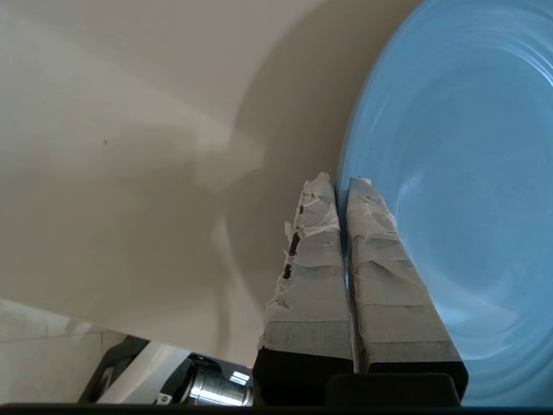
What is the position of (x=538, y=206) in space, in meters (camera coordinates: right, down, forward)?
(0.139, -0.001, 0.187)

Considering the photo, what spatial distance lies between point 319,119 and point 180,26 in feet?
0.207

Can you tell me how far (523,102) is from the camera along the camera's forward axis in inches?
7.12

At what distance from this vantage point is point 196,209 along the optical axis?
150 millimetres

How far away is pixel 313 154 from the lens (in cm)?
16.1

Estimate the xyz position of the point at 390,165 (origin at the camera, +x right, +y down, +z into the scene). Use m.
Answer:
(0.050, -0.019, 0.162)

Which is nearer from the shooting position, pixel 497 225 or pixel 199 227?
pixel 199 227

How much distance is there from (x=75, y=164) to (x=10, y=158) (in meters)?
0.019

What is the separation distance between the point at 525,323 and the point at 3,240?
234 millimetres

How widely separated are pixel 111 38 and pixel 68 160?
4.4cm

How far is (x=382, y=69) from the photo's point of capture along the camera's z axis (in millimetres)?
145

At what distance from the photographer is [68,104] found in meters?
0.133

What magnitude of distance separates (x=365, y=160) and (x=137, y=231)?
0.308ft

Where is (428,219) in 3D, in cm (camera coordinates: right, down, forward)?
(7.2, 0.6, 17.1)

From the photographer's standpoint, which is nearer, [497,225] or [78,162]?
[78,162]

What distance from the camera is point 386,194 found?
0.531ft

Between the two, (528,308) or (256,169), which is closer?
(256,169)

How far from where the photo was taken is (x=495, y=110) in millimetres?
177

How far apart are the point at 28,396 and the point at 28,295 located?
44.23 inches

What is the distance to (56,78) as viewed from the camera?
0.429 ft

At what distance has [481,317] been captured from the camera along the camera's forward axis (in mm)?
180
